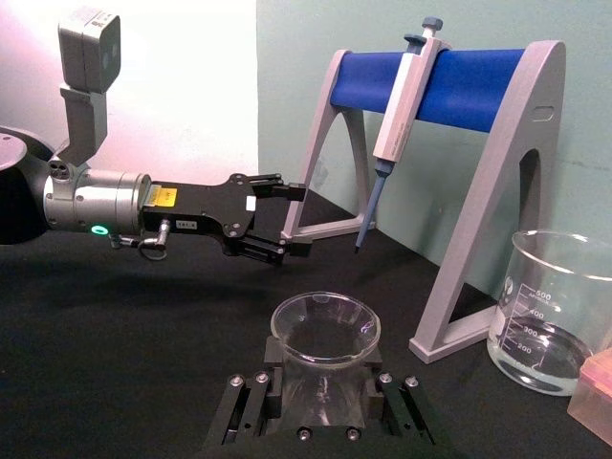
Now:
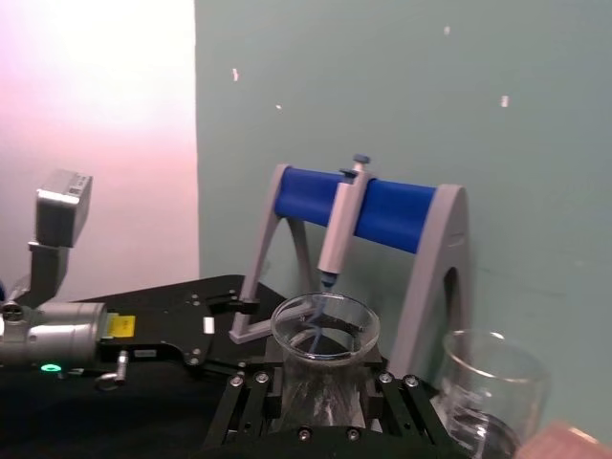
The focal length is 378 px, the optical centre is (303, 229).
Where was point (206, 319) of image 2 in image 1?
[248, 198]
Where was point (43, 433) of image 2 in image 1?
[105, 298]
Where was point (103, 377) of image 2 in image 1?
[146, 241]
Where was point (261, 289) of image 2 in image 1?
[313, 197]
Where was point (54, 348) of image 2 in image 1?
[101, 210]
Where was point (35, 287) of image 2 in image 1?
[75, 141]
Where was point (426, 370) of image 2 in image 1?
[486, 280]
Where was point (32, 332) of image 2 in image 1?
[78, 192]
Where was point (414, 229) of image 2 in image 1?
[491, 103]
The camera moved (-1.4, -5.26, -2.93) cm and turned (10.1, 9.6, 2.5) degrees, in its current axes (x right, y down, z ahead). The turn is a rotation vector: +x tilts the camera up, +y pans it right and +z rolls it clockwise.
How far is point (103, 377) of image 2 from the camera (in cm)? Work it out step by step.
In image 1: (146, 241)
Lens distortion: small
Corrected for the turn = (146, 241) rotated by (-10.1, -9.6, -2.5) degrees = (62, 322)
Parallax in y = 322 - 377 = -55 px
Pixels from centre = 322 - 229 = 93 px
Depth = (focal length * move down - pixels from centre * move ahead) / parallax = (378 * (-5.26) - 93 * (-2.93)) / (-55) = (-1988.28 - (-272.49)) / (-55) = -1715.79 / (-55) = 31.2 cm
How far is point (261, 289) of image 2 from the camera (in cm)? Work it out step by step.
In image 1: (313, 197)
Lens distortion: small
Corrected for the turn = (313, 197) rotated by (-10.1, -9.6, -2.5) degrees = (249, 265)
Parallax in y = 265 - 289 = -24 px
Pixels from centre = 265 - 229 = 36 px
Depth = (focal length * move down - pixels from centre * move ahead) / parallax = (378 * (-5.26) - 36 * (-2.93)) / (-24) = (-1988.28 - (-105.48)) / (-24) = -1882.8 / (-24) = 78.5 cm
